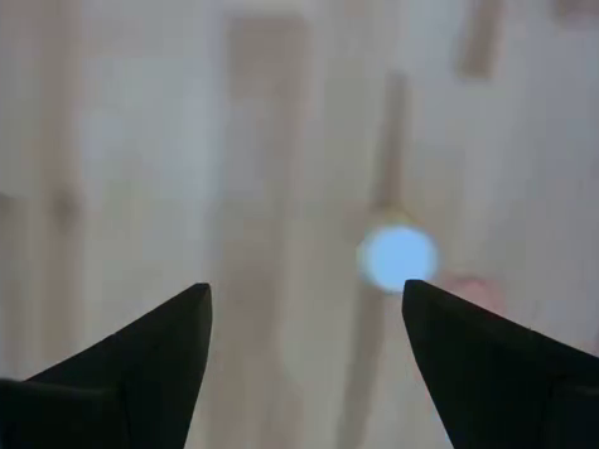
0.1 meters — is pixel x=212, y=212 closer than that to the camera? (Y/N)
N

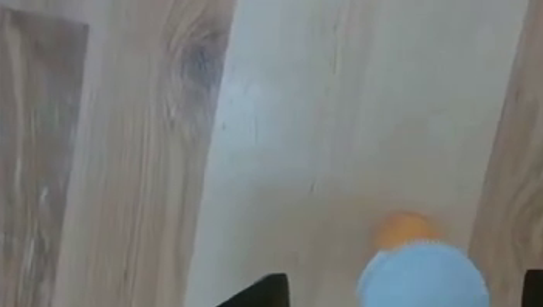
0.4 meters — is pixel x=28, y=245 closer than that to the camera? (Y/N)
Y

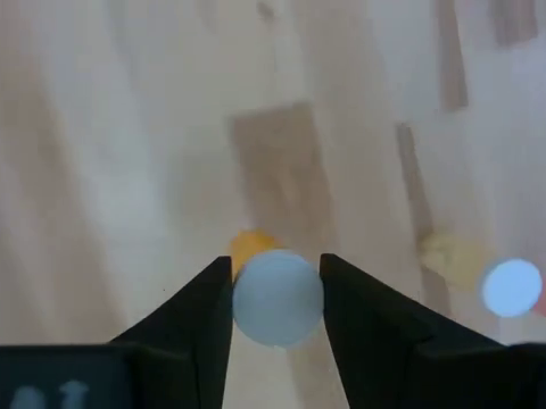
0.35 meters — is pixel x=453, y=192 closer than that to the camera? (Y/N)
Y

